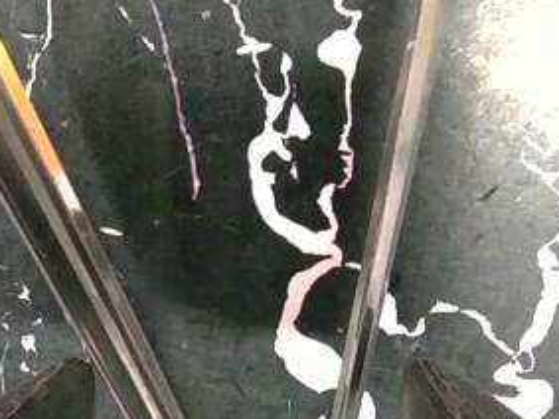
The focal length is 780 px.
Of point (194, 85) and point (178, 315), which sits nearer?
point (194, 85)

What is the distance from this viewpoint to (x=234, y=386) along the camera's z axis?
0.572 ft

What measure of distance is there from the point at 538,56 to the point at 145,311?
9.2cm

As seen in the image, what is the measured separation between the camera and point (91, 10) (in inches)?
5.33

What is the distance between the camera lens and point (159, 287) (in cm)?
16.2

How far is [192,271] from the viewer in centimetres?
16.0

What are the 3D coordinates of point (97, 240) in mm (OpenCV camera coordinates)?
(-37, 6, 157)

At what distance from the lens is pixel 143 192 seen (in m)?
0.15

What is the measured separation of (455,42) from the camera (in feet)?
0.44

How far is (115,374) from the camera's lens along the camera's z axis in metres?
0.17

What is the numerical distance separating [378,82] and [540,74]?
0.092ft

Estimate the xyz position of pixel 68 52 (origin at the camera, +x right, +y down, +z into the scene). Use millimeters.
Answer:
(-37, -27, 139)

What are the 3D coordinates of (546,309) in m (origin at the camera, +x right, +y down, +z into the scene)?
(0.056, 0.021, 0.161)

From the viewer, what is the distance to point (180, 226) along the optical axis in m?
0.15

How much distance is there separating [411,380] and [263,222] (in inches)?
1.67

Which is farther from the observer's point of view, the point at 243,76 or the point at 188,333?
the point at 188,333

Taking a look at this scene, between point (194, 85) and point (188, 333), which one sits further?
point (188, 333)

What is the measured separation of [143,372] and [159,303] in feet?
0.07

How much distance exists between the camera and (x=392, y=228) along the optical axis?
0.15 meters

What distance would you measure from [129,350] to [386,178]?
0.226ft
